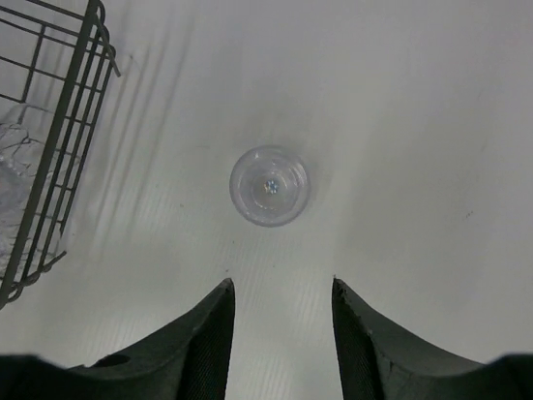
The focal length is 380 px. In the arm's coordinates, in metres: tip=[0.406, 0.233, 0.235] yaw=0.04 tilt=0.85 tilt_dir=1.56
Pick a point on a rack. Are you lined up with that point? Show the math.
Rack: at (48, 24)
Spot straight below the gripper: (271, 251)
Error right in the image ≈ -0.199 m
Error up in the image ≈ 0.208 m
Image right, in the arm's axes = (cos(yaw), sin(yaw)) = (cos(0.04), sin(0.04)) = (0.999, 0.040)
Image up, in the arm's axes = (-sin(yaw), cos(yaw)) = (-0.040, 0.999)
Move = error right * image right + error up * image up = -0.199 * (0.999, 0.040) + 0.208 * (-0.040, 0.999) = (-0.207, 0.200) m
New position = tip + move = (0.406, 0.233) + (-0.207, 0.200) = (0.199, 0.433) m
Distance to move = sqrt((-0.207)^2 + 0.200^2) = 0.288 m
Lined up (within 0.02 m)? 0.288 >= 0.02, so no
